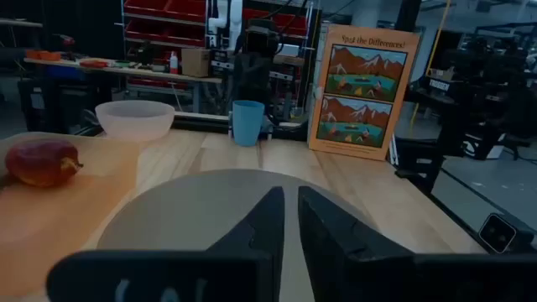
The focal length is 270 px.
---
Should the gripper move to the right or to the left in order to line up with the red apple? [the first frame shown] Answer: left
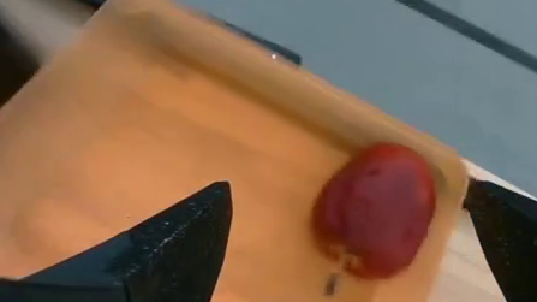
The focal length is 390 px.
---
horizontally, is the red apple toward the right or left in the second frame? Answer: right
